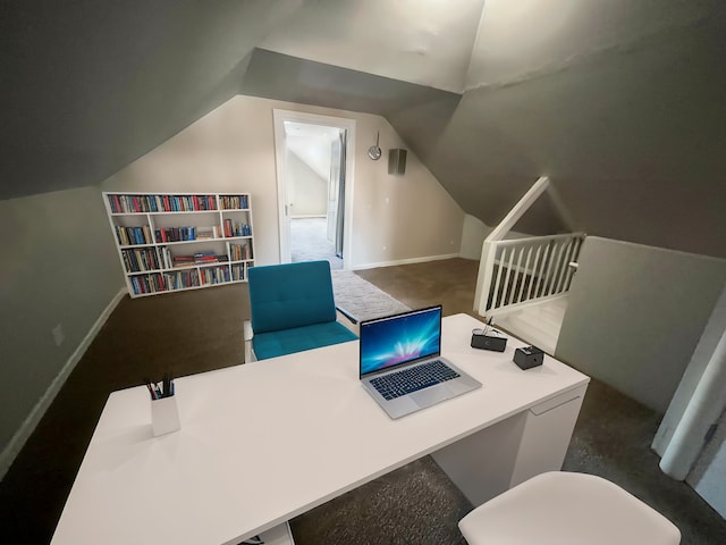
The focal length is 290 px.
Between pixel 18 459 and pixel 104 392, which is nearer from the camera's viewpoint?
pixel 18 459

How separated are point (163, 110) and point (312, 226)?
5474mm

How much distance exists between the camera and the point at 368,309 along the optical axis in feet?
10.5

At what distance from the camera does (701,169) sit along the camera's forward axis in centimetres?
175

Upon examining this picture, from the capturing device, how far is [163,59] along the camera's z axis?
134 centimetres

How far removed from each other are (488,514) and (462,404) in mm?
292

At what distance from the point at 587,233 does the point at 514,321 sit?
4.14 feet

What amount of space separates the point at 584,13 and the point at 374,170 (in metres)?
2.83

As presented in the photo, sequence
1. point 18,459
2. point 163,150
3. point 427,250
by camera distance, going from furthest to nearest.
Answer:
point 427,250, point 163,150, point 18,459

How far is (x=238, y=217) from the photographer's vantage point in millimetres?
3705

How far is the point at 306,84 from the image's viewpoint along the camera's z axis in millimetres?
2807

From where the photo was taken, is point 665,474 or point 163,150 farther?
point 163,150

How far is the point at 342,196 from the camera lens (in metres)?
4.74

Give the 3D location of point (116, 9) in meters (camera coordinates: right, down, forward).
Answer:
(-0.71, -0.76, 0.83)

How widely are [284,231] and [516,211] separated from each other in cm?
283

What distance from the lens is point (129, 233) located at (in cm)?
312

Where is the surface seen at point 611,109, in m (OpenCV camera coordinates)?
(1.64, -1.07, 1.89)

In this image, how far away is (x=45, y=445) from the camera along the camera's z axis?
5.01 feet

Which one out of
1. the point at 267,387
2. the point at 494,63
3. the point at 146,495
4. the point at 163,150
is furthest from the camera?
the point at 163,150

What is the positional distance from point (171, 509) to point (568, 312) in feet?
8.86

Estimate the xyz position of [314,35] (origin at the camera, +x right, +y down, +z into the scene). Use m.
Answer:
(-0.34, -1.68, 2.04)

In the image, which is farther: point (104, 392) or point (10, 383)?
point (104, 392)

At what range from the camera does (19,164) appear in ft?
4.39
